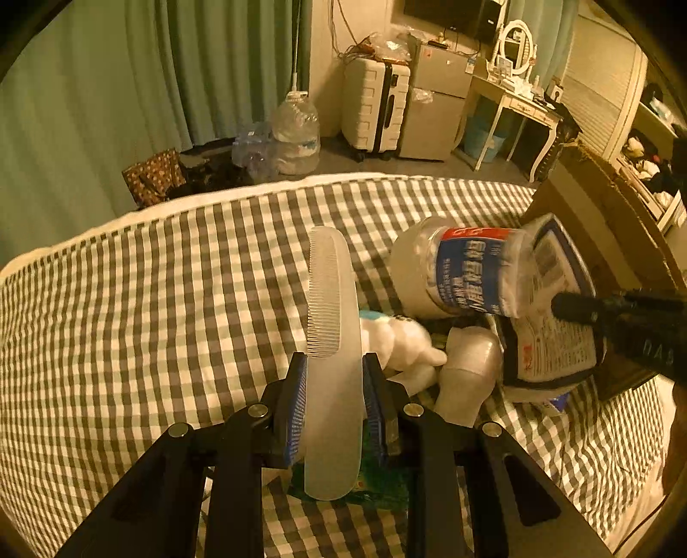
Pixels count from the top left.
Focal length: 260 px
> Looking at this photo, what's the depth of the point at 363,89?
About 105.3 cm.
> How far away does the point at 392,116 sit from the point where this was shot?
About 120.8 cm.
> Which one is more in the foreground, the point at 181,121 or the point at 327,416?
The point at 327,416.
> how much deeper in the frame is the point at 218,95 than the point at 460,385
About 108.3 cm.
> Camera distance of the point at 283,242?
About 24.3 cm.
